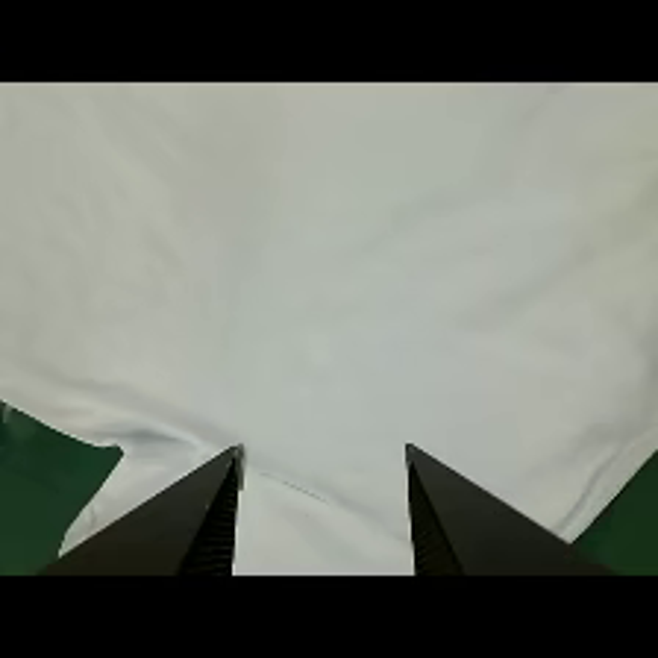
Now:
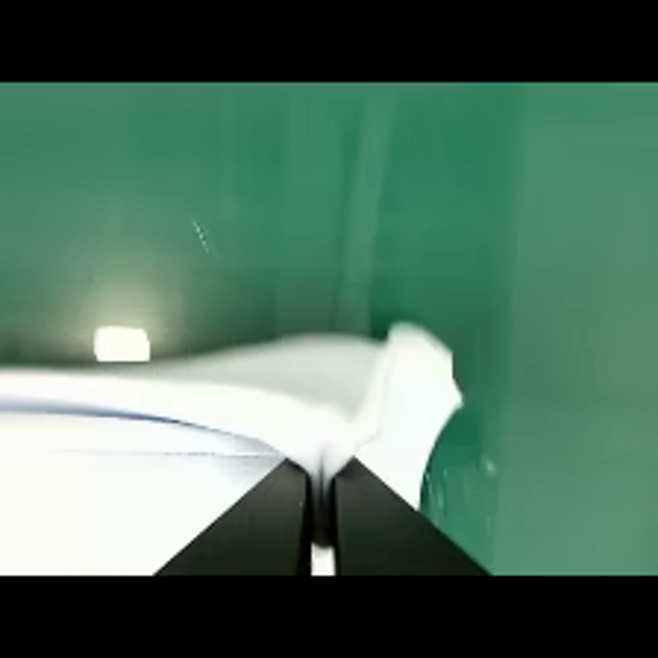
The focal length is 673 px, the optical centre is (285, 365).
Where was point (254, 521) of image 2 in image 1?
on the gripper
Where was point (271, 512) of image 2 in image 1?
on the gripper
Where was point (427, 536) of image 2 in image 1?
on the gripper
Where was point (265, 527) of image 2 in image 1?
on the gripper
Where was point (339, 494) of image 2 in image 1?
on the gripper
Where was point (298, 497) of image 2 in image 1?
on the gripper
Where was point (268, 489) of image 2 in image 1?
on the gripper
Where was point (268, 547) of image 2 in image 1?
on the gripper
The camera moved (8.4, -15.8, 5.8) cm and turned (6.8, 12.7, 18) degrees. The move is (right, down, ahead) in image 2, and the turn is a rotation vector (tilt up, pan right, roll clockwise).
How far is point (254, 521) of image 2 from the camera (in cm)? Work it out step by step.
Same point in image 1: it moves with the camera, so can't triangulate
Estimated depth ≈ 12.2 cm
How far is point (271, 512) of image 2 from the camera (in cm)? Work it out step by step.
Same point in image 1: it moves with the camera, so can't triangulate
Estimated depth ≈ 12.7 cm
